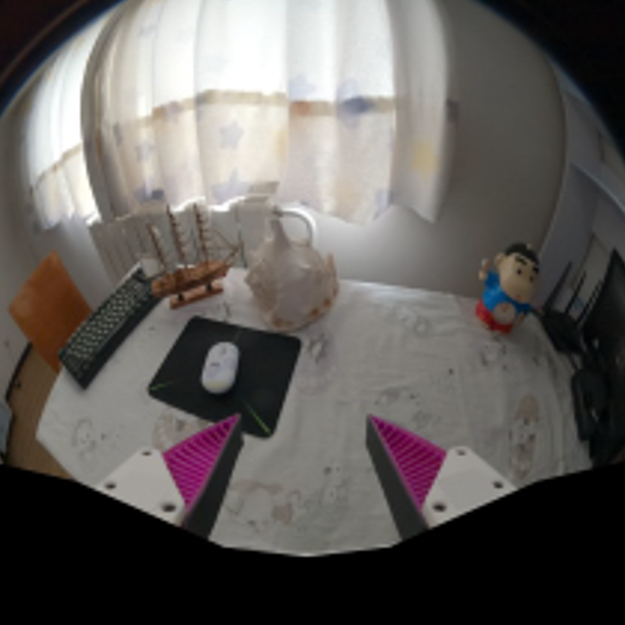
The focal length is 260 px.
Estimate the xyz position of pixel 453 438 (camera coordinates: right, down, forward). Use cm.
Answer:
(24.4, 21.4, 35.9)

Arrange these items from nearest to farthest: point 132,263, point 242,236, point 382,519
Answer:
point 382,519, point 242,236, point 132,263

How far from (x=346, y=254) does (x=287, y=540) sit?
32.11 inches

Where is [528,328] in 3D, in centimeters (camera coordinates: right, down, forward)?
(61.2, 4.0, 54.0)

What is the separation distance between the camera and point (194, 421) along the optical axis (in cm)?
36.6

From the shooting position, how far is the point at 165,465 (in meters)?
0.081

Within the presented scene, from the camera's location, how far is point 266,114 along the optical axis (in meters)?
0.547

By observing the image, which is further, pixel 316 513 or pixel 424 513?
pixel 316 513

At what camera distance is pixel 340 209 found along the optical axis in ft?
2.082

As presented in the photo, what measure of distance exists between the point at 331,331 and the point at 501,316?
0.412 metres

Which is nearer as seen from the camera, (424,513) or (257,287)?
(424,513)

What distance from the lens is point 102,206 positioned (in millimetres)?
603

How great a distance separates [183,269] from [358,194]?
0.432 m

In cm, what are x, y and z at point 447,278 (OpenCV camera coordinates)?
(48.8, -12.6, 84.4)

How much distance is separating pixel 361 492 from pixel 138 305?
574 mm

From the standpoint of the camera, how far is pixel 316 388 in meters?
0.428

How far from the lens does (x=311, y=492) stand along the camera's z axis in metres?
0.306

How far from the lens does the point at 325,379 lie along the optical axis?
440 millimetres

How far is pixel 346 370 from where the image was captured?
45.5 centimetres

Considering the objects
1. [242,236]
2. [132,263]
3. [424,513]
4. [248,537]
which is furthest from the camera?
[132,263]

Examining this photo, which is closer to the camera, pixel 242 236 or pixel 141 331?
pixel 141 331

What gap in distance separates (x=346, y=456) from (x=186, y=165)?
829mm

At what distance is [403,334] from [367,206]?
314 millimetres
